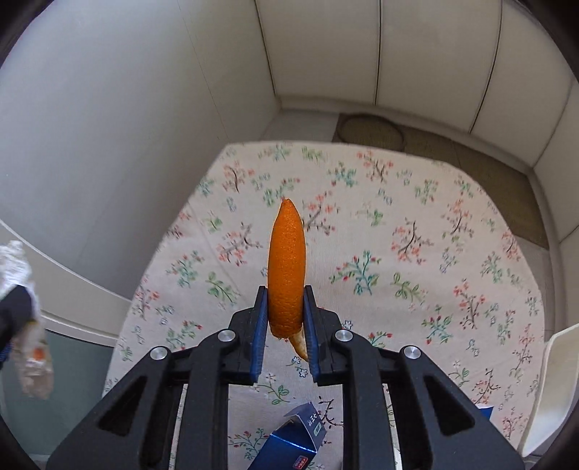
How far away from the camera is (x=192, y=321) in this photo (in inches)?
8.97

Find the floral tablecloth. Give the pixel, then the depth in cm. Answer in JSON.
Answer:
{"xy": [416, 235], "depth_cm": 23.2}

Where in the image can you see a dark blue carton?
(290,441)

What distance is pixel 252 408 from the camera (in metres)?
0.176

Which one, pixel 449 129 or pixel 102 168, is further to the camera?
pixel 449 129

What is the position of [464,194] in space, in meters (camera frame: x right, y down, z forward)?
(0.272, -0.067, 0.251)

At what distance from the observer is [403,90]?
56.9cm

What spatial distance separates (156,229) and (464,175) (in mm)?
606

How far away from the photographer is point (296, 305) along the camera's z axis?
108mm

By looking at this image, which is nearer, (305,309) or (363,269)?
(305,309)

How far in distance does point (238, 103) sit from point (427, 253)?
64.2 cm

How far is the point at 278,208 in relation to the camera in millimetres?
277

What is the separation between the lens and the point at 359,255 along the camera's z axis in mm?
231

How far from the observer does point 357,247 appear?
235 mm

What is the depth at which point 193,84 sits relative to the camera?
39.8cm

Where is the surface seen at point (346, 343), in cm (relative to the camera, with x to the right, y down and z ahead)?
(2.3, 3.8, 7.4)

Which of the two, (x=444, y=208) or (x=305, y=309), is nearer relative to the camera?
(x=305, y=309)

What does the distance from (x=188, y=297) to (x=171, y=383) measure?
7.71 inches

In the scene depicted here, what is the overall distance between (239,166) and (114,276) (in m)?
0.321
